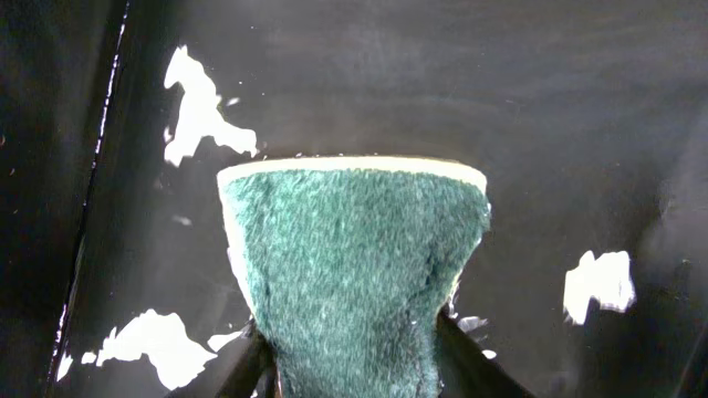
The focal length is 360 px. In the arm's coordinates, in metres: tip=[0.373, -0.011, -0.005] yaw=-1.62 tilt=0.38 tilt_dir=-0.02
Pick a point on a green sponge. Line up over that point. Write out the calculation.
Green sponge: at (354, 276)
Going straight down, the gripper lands at: (350, 326)
Error right in the picture ≈ 0.001 m
Error up in the picture ≈ 0.019 m
Picture right, in the arm's axes = (cos(yaw), sin(yaw)) = (cos(-1.62), sin(-1.62)) = (-0.049, -0.999)
Picture up, in the arm's axes = (-sin(yaw), cos(yaw)) = (0.999, -0.049)
Move = error right · picture right + error up · picture up = 0.001 · (-0.049, -0.999) + 0.019 · (0.999, -0.049) = (0.019, -0.002) m
Goal = tip + move = (0.373, -0.011) + (0.019, -0.002) = (0.392, -0.013) m
Distance to move = √(0.019² + (-0.002)²) = 0.019 m
Lined up before moving (within 0.02 m)? 0.019 < 0.02, so yes
